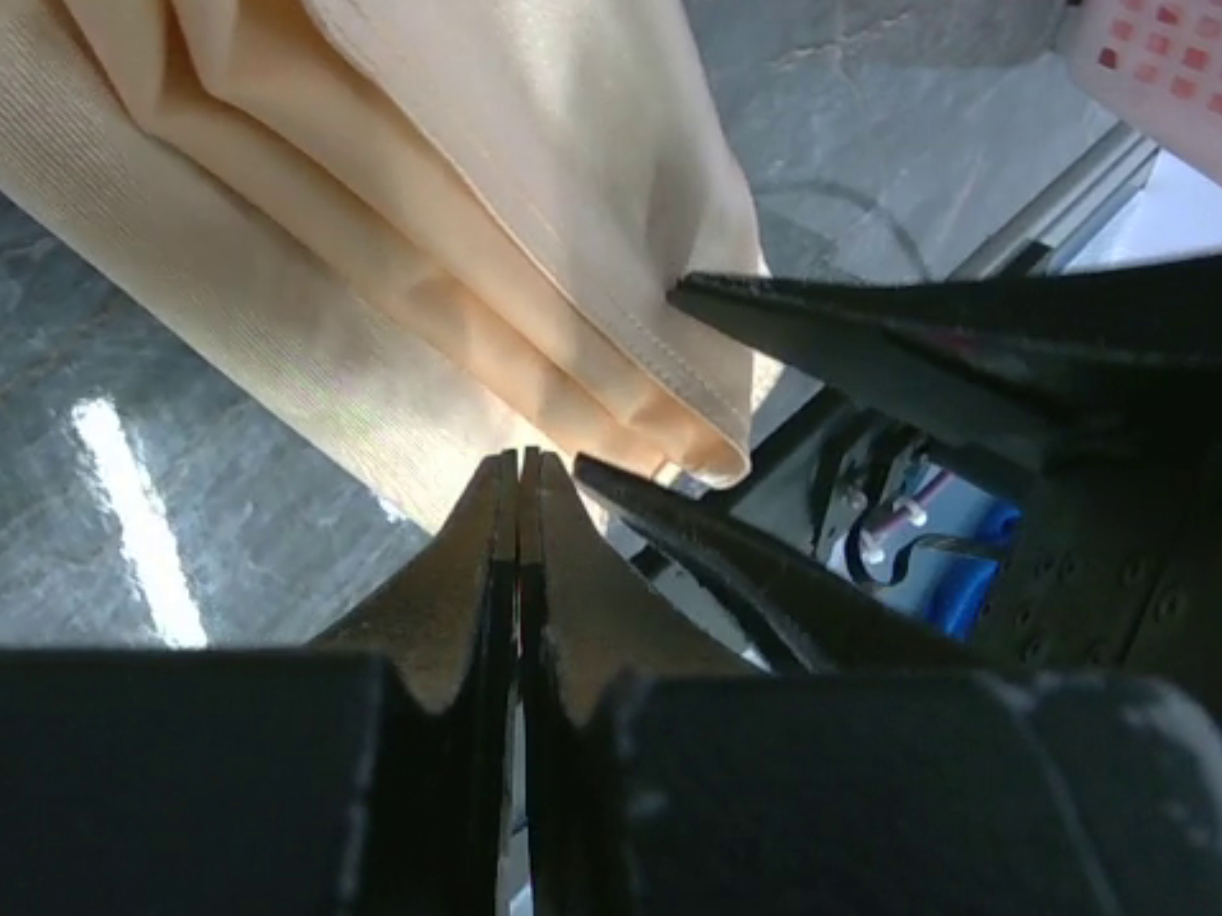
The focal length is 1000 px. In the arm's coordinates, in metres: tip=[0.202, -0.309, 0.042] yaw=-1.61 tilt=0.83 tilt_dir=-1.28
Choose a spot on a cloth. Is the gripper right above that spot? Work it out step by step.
Cloth: at (353, 169)
Where the gripper would land: (404, 398)
Gap right in the picture ≈ -0.005 m
Gap up in the picture ≈ 0.043 m
Picture right, in the arm's axes = (cos(yaw), sin(yaw)) = (cos(-1.61), sin(-1.61)) = (-0.039, -0.999)
Picture up, in the arm's axes = (-sin(yaw), cos(yaw)) = (0.999, -0.039)
Move = gap right × picture right + gap up × picture up = -0.005 × (-0.039, -0.999) + 0.043 × (0.999, -0.039) = (0.043, 0.003) m
New position = tip + move = (0.202, -0.309) + (0.043, 0.003) = (0.245, -0.306) m
Distance to move = √(0.043² + 0.003²) = 0.043 m
Lined up (within 0.02 m)? 0.043 ≥ 0.02, so no
